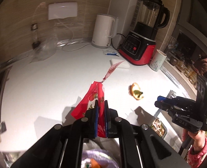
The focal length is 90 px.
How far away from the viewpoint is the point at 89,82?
349 millimetres

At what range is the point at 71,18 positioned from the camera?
426mm

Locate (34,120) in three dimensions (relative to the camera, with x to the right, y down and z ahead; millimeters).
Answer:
(-226, 123, 190)

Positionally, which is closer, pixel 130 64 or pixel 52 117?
pixel 52 117

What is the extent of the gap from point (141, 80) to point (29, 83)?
1.828 ft

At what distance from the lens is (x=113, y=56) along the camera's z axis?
53.0 cm

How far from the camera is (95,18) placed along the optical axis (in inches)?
20.50

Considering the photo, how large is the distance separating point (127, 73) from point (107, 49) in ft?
0.899

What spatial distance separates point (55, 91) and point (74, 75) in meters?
0.114

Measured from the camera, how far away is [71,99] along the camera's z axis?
0.279 metres

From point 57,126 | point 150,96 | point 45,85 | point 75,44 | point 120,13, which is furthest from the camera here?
point 75,44

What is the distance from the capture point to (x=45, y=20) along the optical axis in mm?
323

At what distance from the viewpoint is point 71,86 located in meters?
0.316

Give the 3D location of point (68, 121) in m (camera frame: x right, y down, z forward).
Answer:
(-0.105, 0.115, 0.226)

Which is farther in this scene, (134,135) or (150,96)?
(150,96)

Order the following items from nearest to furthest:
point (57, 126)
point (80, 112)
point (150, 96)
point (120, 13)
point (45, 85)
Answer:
point (57, 126) < point (80, 112) < point (45, 85) < point (150, 96) < point (120, 13)

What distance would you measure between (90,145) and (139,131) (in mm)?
192

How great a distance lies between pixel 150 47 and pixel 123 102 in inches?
15.39

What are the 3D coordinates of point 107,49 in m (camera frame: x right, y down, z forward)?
(0.027, -0.258, 0.594)

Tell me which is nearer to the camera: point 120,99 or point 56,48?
point 120,99

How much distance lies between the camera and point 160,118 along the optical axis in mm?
286

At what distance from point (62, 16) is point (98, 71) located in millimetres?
419

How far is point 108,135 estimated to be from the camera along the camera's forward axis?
66 millimetres
